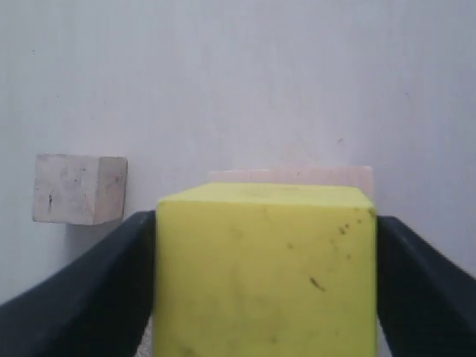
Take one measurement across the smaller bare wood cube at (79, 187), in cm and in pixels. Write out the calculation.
True size ~ 3.9 cm
Edge pixels: (78, 224), (81, 156)
Size in pixels = sqrt((81 - 78)**2 + (224 - 156)**2) = 68 px
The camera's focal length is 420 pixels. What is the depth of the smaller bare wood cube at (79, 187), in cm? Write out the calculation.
Depth = focal length * true size / size in pixels = 420 * 3.9 / 68 = 24.1 cm
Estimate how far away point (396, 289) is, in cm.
9.6
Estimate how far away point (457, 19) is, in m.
0.278
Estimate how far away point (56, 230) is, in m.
0.283
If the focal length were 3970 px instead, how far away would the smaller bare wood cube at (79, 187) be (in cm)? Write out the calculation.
Depth = focal length * true size / size in pixels = 3970 * 3.9 / 68 = 227.7 cm
